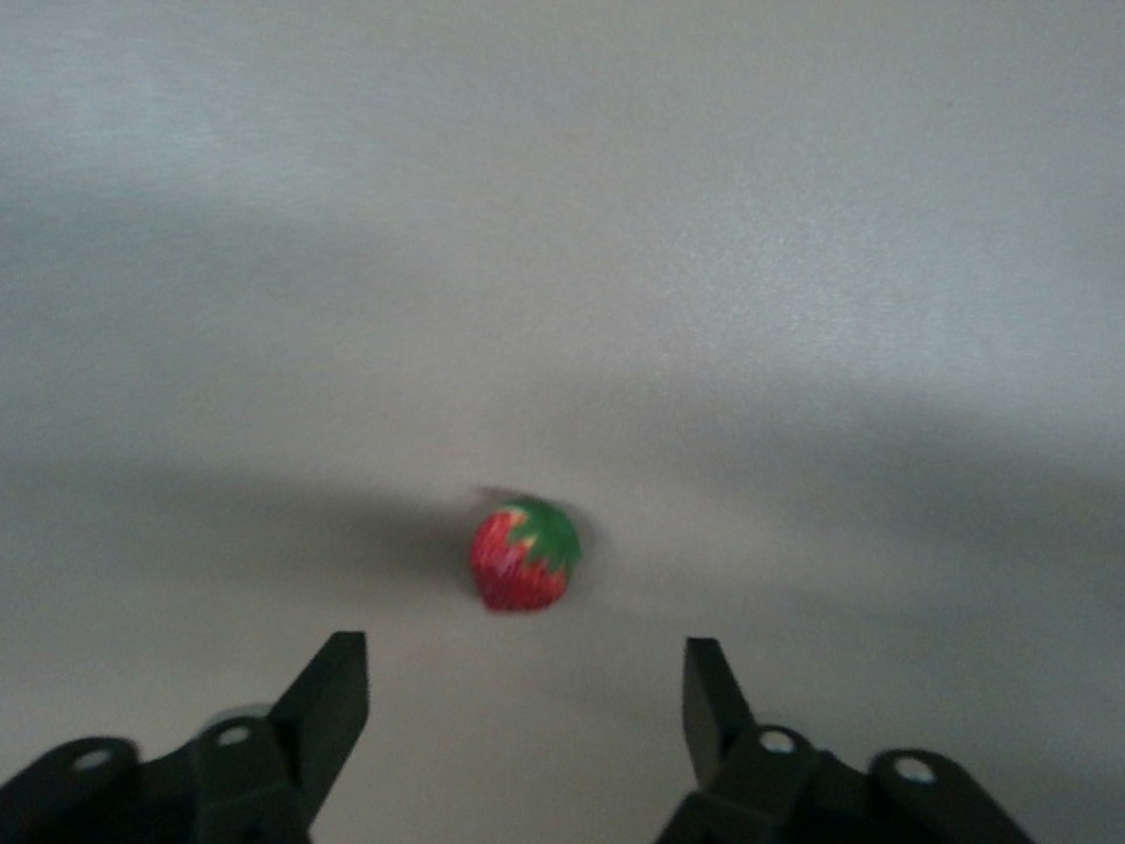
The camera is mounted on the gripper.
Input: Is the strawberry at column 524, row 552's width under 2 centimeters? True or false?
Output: False
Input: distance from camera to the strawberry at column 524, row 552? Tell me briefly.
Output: Approximately 18.7 centimeters.
